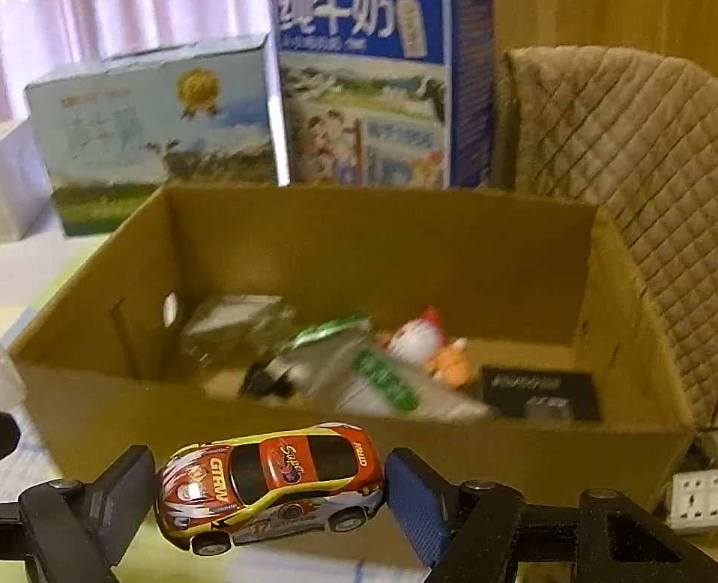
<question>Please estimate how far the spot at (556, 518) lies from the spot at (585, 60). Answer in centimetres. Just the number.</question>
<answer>60.8</answer>
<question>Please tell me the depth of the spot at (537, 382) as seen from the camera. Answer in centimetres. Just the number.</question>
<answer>34.5</answer>
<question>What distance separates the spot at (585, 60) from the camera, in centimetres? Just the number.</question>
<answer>56.5</answer>
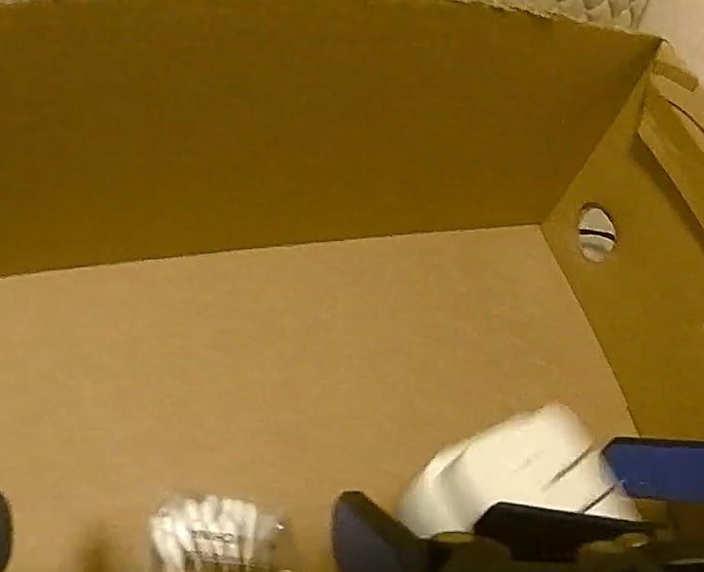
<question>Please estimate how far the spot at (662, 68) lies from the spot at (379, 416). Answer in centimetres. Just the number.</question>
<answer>19.0</answer>
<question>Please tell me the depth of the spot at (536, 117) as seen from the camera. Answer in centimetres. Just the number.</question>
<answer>28.9</answer>
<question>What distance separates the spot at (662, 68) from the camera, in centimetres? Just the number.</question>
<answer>27.4</answer>
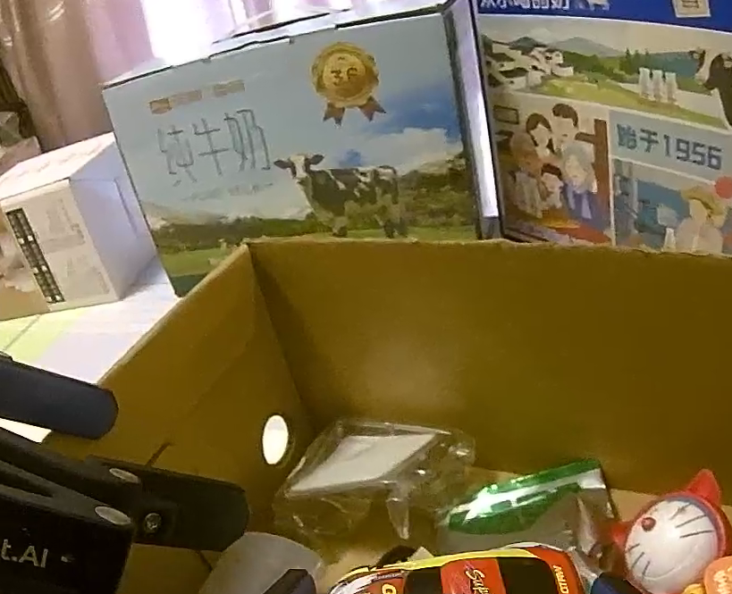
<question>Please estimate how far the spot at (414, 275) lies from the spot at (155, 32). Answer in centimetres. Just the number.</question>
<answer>154.1</answer>
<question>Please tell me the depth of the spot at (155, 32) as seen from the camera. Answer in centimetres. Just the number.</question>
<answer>154.8</answer>
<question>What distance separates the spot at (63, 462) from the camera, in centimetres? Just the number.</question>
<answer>12.0</answer>
